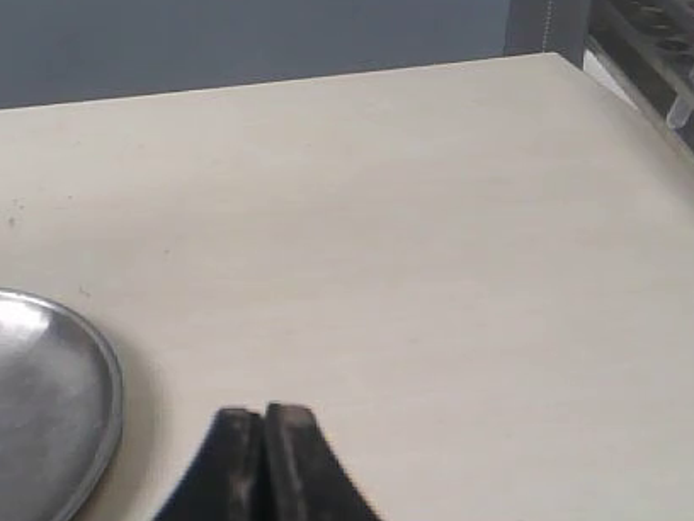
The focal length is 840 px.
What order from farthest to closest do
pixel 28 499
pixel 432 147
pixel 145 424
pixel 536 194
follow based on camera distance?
pixel 432 147 → pixel 536 194 → pixel 145 424 → pixel 28 499

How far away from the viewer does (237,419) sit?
0.110m

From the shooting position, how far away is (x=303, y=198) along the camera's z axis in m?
0.538

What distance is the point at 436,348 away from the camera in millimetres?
422

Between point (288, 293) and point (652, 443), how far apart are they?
0.189 m

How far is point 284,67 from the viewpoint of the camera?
39.37 inches

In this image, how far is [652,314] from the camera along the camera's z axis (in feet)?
1.471

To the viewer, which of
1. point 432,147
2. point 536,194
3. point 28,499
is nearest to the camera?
point 28,499

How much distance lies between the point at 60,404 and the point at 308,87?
15.04 inches

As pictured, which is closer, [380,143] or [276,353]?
[276,353]

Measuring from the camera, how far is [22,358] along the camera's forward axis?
394 millimetres

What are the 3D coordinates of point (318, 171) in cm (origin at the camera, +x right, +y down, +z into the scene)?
(-1.9, -6.1, 56.7)

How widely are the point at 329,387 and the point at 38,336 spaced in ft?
0.474

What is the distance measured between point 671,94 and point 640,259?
16.5 centimetres

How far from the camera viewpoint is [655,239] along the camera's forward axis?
0.506m

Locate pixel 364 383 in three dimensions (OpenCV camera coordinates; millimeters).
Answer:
(8, 58, 401)

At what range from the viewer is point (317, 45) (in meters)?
0.997

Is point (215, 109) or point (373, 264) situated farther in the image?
point (215, 109)

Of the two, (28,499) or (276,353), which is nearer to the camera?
(28,499)

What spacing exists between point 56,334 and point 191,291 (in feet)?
0.265

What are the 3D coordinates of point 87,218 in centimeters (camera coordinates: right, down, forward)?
(-16.2, -2.6, 51.3)

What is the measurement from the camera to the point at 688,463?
1.205ft

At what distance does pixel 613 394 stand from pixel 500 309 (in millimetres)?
73
